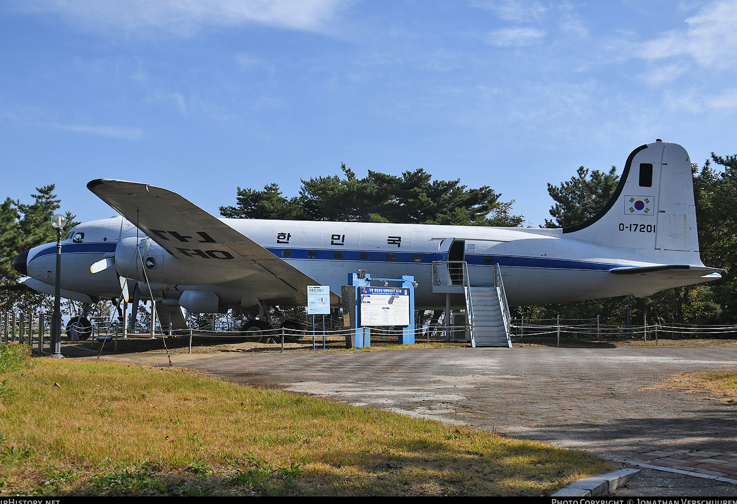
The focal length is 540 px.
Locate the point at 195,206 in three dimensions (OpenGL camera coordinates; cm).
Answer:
(-518, 135, -1613)

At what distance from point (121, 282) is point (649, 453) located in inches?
811

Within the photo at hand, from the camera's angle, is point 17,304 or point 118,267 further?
point 17,304

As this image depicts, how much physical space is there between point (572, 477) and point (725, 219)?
3618 cm

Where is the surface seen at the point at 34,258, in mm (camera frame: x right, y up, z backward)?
(-13765, -247, -22190)

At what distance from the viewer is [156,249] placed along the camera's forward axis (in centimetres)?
2008

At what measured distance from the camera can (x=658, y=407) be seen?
739 centimetres

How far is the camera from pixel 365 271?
69.0 ft

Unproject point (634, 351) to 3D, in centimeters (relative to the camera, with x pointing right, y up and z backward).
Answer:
(930, -347, -1889)

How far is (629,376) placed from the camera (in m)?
10.9

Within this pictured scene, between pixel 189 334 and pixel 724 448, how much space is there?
659 inches

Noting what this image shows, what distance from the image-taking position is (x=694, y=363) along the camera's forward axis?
1382cm

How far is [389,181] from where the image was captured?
156 ft

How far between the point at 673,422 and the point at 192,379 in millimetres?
7645

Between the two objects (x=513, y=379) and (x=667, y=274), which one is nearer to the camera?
(x=513, y=379)

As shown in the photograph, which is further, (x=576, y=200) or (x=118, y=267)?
(x=576, y=200)

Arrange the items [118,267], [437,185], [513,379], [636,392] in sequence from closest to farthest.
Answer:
[636,392] < [513,379] < [118,267] < [437,185]

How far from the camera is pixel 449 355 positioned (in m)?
16.6

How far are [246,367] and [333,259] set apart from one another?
944 centimetres

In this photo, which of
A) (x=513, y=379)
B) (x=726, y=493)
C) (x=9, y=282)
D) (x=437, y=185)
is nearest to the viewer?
(x=726, y=493)

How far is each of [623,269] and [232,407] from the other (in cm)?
1891

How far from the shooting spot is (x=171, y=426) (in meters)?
5.80

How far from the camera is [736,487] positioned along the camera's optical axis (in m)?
3.85
